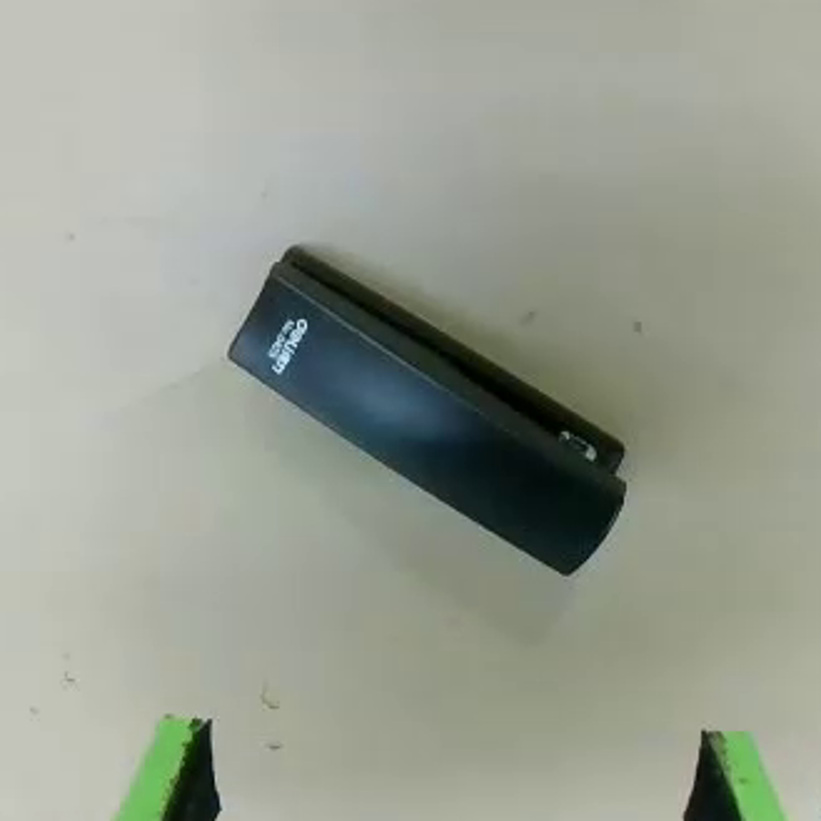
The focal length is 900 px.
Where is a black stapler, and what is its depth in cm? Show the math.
Position in the image: (495, 450)
Edge pixels: (255, 302), (613, 520)
Apparent size = √((613 - 255)² + (520 - 302)²) = 419 px
Actual size ≈ 11.0 cm
Distance = focal length × actual size / apparent size = 900 × 11.0 / 419 = 23.6 cm
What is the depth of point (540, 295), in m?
0.263
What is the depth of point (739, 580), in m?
0.295
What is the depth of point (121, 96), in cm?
24.6
